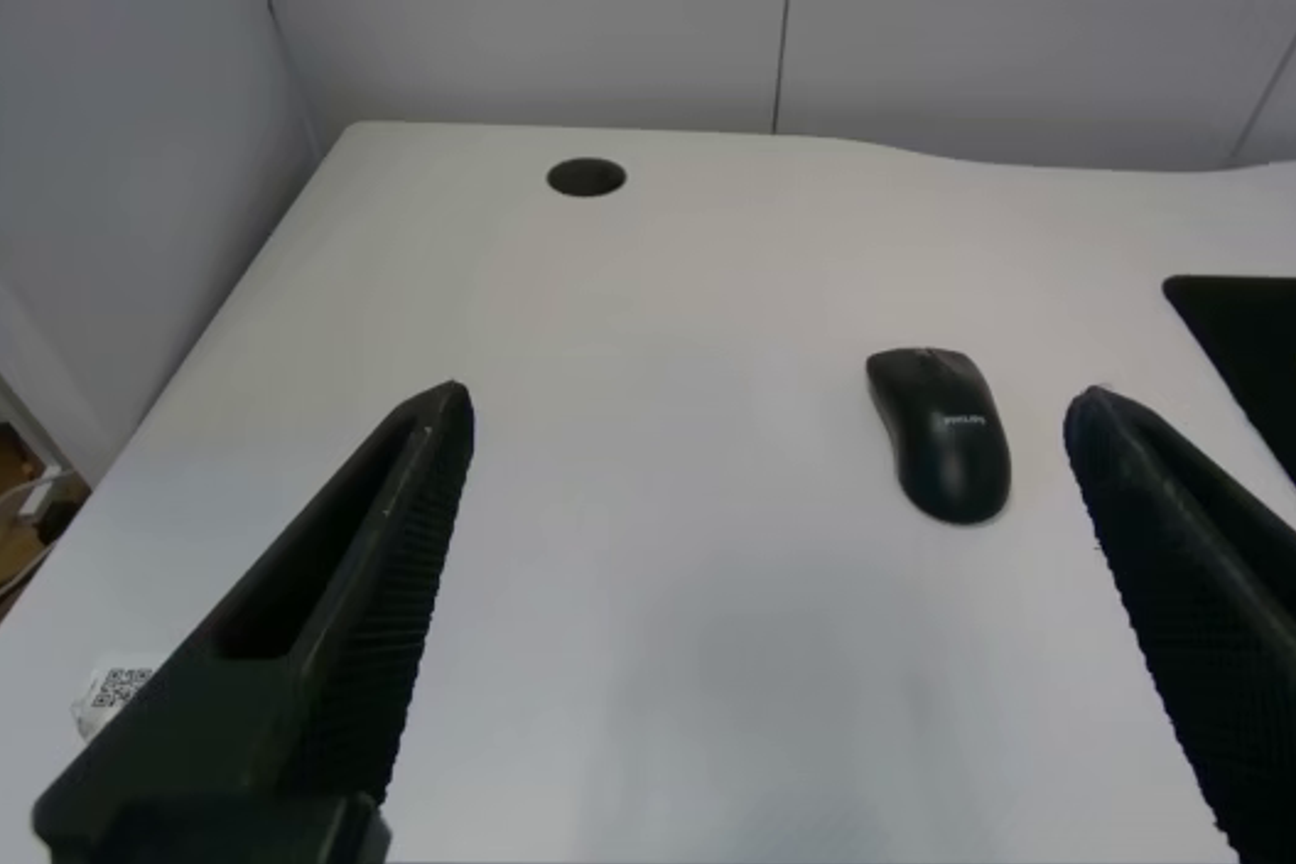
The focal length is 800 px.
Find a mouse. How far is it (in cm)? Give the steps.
Pixel: (938, 430)
Endpoints: (893, 449), (998, 416)
Size in pixels = sqrt((998 - 893)^2 + (449 - 416)^2) = 110 px
Actual size ≈ 5.2 cm
Distance from the camera = focal length * actual size / size in pixels = 800 * 5.2 / 110 = 37.8 cm
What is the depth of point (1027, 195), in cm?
60.7
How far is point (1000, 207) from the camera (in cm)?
59.1
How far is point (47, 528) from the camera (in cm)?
118.9
